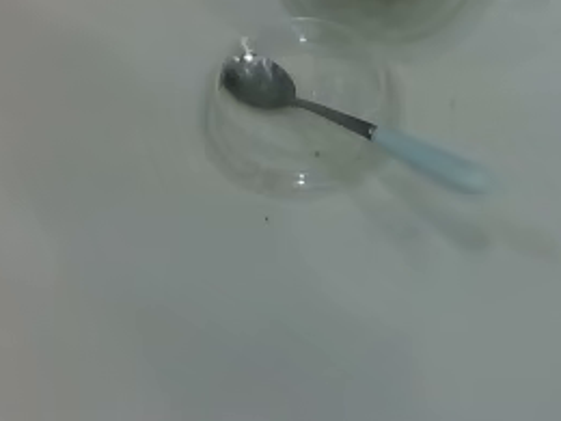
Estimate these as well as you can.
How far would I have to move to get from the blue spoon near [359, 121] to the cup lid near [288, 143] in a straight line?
around 3.3 cm
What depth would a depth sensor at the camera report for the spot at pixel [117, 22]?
around 61.2 cm
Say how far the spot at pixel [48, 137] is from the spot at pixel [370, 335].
around 16.8 cm
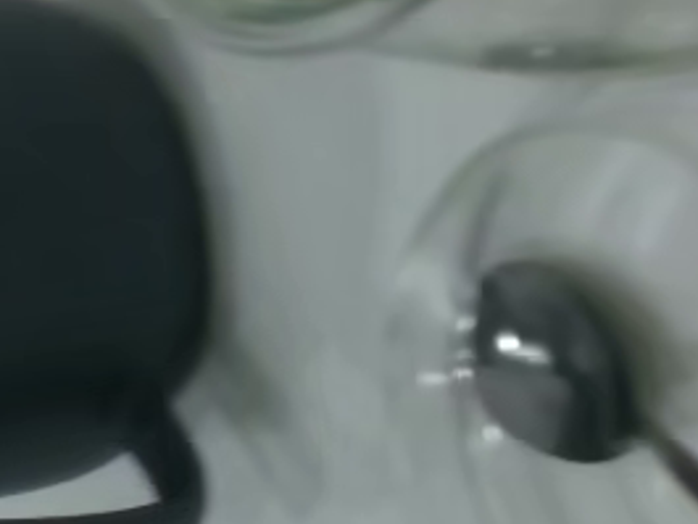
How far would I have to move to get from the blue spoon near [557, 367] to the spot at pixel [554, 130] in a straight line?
around 3.1 cm
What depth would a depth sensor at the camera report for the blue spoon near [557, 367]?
around 21.6 cm
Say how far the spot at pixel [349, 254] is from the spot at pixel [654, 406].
around 6.7 cm
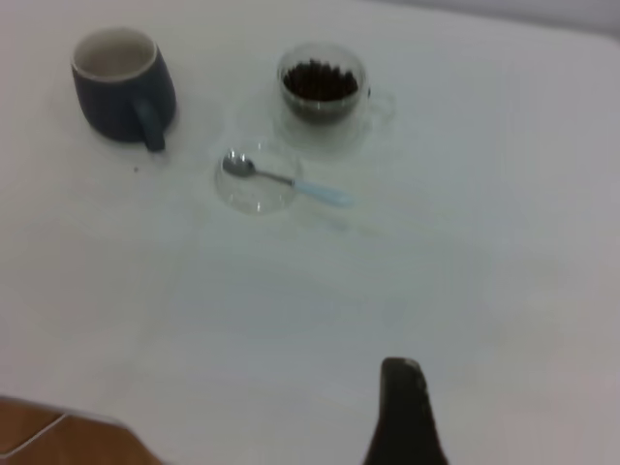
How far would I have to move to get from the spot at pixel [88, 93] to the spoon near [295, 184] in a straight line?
around 21.0 cm
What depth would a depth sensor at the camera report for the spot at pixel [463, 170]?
around 59.8 cm
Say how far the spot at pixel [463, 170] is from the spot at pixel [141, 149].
around 32.6 cm
